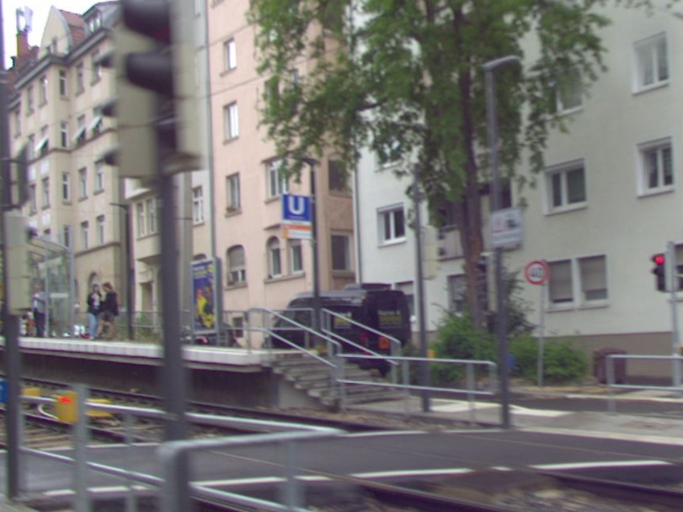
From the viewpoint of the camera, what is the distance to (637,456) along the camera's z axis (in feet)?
30.0

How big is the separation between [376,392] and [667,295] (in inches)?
295

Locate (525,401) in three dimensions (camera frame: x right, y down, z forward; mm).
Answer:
(4276, 3280, 19026)

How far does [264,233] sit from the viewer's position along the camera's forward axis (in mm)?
37541

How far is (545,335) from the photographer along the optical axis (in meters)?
24.5

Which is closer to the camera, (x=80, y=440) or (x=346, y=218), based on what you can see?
(x=80, y=440)

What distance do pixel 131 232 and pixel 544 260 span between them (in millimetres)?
33331

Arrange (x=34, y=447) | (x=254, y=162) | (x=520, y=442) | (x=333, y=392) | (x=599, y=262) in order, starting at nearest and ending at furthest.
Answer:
(x=520, y=442) → (x=34, y=447) → (x=333, y=392) → (x=599, y=262) → (x=254, y=162)

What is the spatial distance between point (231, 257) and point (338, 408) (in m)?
26.2

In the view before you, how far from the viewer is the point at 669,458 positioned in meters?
8.97

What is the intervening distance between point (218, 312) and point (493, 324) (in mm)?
7256

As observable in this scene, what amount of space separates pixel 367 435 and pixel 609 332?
1230cm

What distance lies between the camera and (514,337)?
22289 millimetres

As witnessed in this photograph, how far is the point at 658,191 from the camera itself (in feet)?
71.6

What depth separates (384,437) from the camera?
1233 centimetres

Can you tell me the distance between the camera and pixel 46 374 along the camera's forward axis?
2747cm

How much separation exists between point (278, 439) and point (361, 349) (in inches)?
483

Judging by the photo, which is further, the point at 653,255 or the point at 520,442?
the point at 653,255

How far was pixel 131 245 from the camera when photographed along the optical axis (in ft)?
171

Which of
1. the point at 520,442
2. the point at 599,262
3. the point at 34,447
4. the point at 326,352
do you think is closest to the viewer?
the point at 520,442

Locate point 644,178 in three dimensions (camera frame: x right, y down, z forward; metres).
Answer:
(8.29, -2.06, 22.30)

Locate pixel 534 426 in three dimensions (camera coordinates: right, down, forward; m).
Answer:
(2.91, 2.48, 12.26)

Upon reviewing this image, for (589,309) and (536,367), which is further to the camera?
(589,309)
